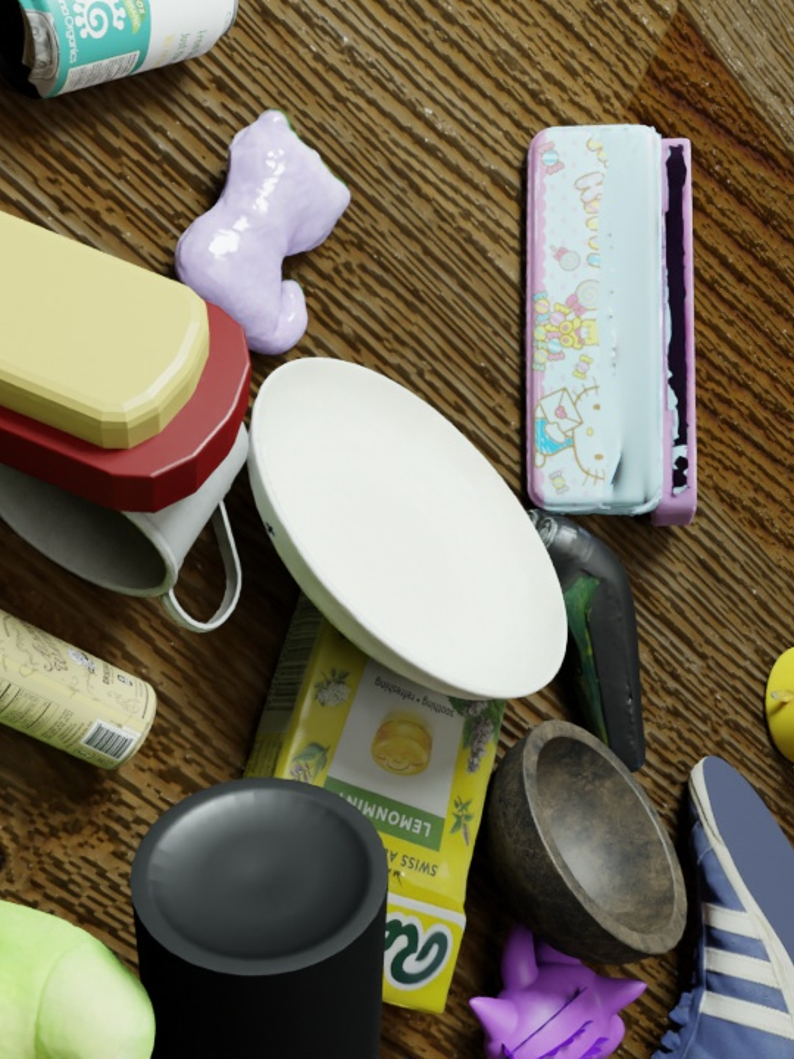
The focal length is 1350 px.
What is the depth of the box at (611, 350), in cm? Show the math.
Edge pixels: (611, 125), (609, 514)
Real size ~ 21.7 cm
Size in the image = sqrt((611 - 609)**2 + (514 - 125)**2) = 389 px
Depth = focal length * real size / size in the image = 1350 * 21.7 / 389 = 75.3 cm
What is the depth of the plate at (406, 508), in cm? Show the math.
Edge pixels: (258, 391), (550, 682)
Real size ~ 18.5 cm
Size in the image = sqrt((550 - 258)**2 + (682 - 391)**2) = 412 px
Depth = focal length * real size / size in the image = 1350 * 18.5 / 412 = 60.6 cm
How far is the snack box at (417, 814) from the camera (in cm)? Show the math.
Edge pixels: (300, 599), (438, 1011)
Real size ~ 19.7 cm
Size in the image = sqrt((438 - 300)**2 + (1011 - 599)**2) = 434 px
Depth = focal length * real size / size in the image = 1350 * 19.7 / 434 = 61.3 cm
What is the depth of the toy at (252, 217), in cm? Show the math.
Edge pixels: (277, 110), (266, 354)
Real size ~ 11.1 cm
Size in the image = sqrt((277 - 266)**2 + (354 - 110)**2) = 244 px
Depth = focal length * real size / size in the image = 1350 * 11.1 / 244 = 61.4 cm
